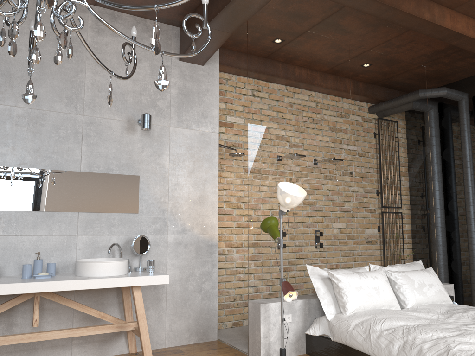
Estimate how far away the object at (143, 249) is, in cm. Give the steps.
Opposite edges: (147, 237), (134, 269)
Physical size: about 32.8 cm
Size in pixels = sqrt((147 - 134)^2 + (269 - 237)^2) = 35 px
Focal length: about 410 px
Distance = focal length * physical size / size in pixels = 410 * 32.8 / 35 = 384.2 cm
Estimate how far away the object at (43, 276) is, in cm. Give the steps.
Opposite edges: (33, 276), (53, 275)
Physical size: about 16.3 cm
Size in pixels = sqrt((53 - 33)^2 + (276 - 275)^2) = 20 px
Distance = focal length * physical size / size in pixels = 410 * 16.3 / 20 = 334.1 cm
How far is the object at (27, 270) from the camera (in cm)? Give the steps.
Opposite edges: (27, 264), (27, 278)
Physical size: about 11.7 cm
Size in pixels = 278 - 264 = 14 px
Distance = focal length * physical size / size in pixels = 410 * 11.7 / 14 = 342.6 cm
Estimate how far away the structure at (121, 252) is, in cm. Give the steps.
Opposite edges: (108, 248), (131, 270)
Physical size: about 28.9 cm
Size in pixels = sqrt((131 - 108)^2 + (270 - 248)^2) = 32 px
Distance = focal length * physical size / size in pixels = 410 * 28.9 / 32 = 370.3 cm
